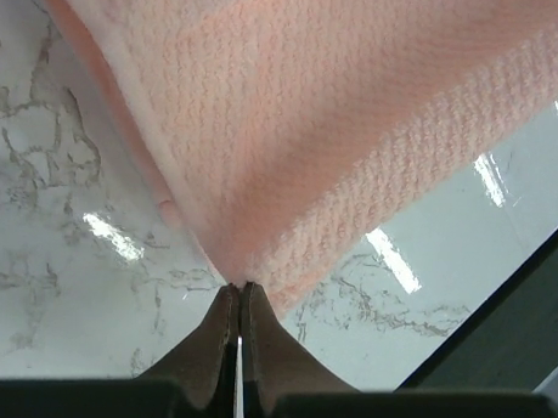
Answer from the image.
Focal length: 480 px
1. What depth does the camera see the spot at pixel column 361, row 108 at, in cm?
~17.6 cm
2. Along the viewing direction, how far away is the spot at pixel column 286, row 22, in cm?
~17.0 cm
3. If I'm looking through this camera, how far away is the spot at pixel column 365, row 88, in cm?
~18.0 cm
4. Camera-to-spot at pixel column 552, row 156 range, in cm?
~28.5 cm
